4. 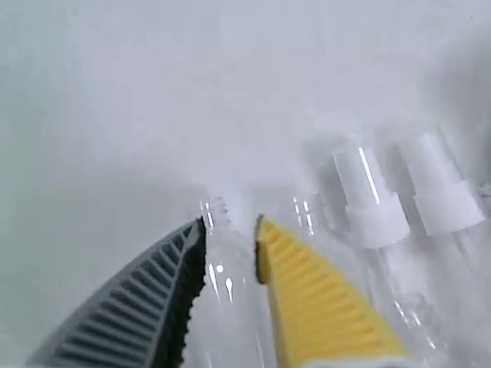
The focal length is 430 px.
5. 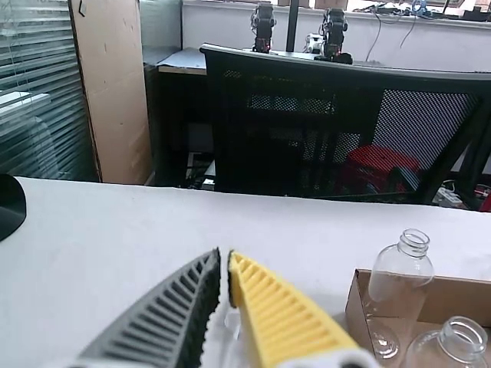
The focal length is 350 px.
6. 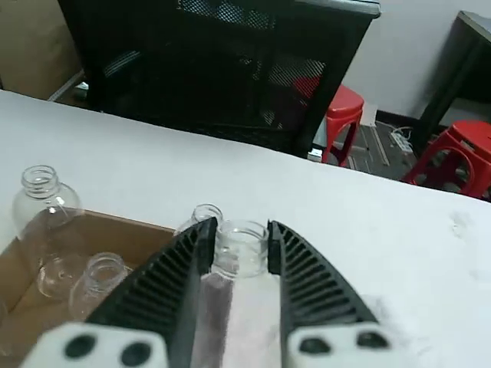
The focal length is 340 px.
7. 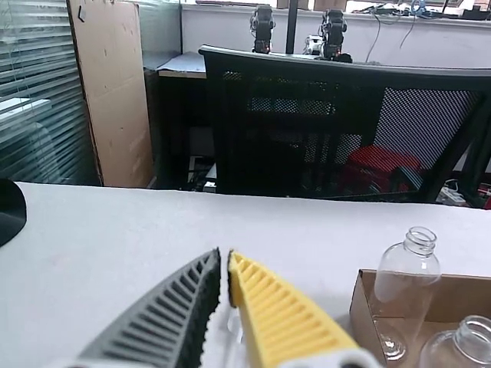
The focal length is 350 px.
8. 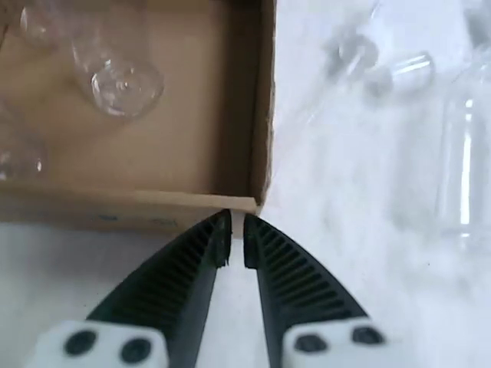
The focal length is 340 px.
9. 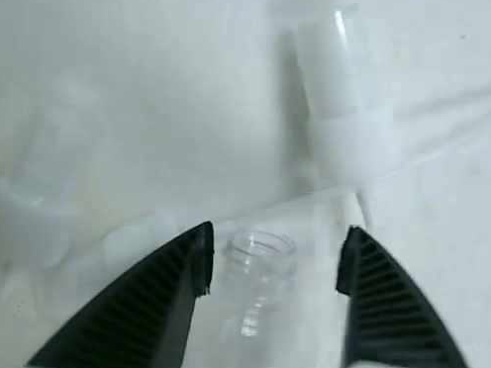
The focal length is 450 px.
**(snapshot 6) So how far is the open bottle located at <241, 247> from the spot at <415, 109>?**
Around 226.2 centimetres.

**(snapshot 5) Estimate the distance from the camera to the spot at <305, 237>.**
I'd say 48.0 centimetres.

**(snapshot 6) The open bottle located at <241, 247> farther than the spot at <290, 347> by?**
That's about 5.7 centimetres.

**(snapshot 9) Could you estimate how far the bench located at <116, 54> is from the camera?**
12.8 centimetres.

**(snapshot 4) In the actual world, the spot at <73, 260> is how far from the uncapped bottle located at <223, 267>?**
That's roughly 9.3 centimetres.

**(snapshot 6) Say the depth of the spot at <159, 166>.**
Roughly 43.2 centimetres.

